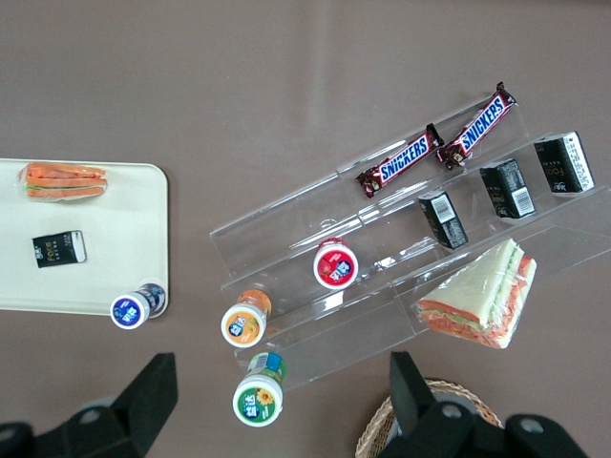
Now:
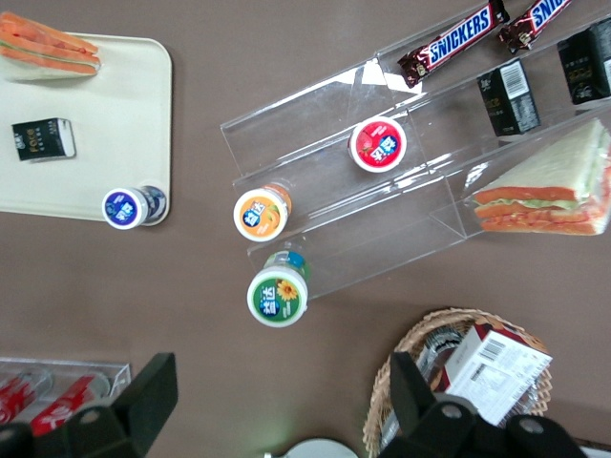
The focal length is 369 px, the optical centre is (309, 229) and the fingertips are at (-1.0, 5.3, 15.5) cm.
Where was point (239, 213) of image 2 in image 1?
[225, 325]
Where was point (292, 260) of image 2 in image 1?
[270, 366]
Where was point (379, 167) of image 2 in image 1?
[338, 285]
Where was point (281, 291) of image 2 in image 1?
[260, 397]
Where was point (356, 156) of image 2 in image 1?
[318, 277]
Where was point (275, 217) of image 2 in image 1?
[255, 327]
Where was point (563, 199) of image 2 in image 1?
[475, 322]
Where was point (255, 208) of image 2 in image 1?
[238, 321]
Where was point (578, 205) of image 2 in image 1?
[484, 328]
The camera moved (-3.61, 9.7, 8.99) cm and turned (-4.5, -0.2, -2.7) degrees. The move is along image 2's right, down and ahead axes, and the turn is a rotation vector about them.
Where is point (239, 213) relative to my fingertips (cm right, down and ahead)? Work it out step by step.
In image 1: (225, 325)
Lens distortion: small
Corrected for the turn = (225, 325) rotated by (4.5, 0.2, 2.7) degrees = (224, 291)
Parallax in y = 291 - 213 = 78 px
Pixels from centre = 291 - 229 = 62 px
Depth = (focal length * move down - pixels from centre * move ahead) / parallax = (369 * 9.7 - 62 * 8.99) / 78 = (3579.3 - 557.38) / 78 = 3021.92 / 78 = 38.7 cm
Right of the camera = (x - centre x) * depth / focal length = (239 - 309) * 38.7 / 369 = -7.3 cm
Down from the camera = (y - centre y) * depth / focal length = (213 - 229) * 38.7 / 369 = -1.7 cm
Offset = (right, down, depth) - fingertips = (-7.3, -1.7, 38.7) - (-1.0, 5.3, 15.5) = (-6.3, -7.0, 23.2) cm
Between the fingers? no
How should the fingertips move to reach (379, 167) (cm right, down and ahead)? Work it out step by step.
In image 1: (338, 285)
Lens distortion: small
Corrected for the turn = (338, 285) rotated by (4.5, 0.2, 2.7) degrees = (337, 257)
Parallax in y = 257 - 167 = 90 px
Pixels from centre = 257 - 229 = 28 px
Depth = (focal length * move down - pixels from centre * move ahead) / parallax = (369 * 9.7 - 28 * 8.99) / 90 = (3579.3 - 251.72) / 90 = 3327.58 / 90 = 37.0 cm
Right of the camera = (x - centre x) * depth / focal length = (379 - 309) * 37.0 / 369 = 7.0 cm
Down from the camera = (y - centre y) * depth / focal length = (167 - 229) * 37.0 / 369 = -6.2 cm
Offset = (right, down, depth) - fingertips = (7.0, -6.2, 37.0) - (-1.0, 5.3, 15.5) = (8.0, -11.5, 21.5) cm
Between the fingers? no
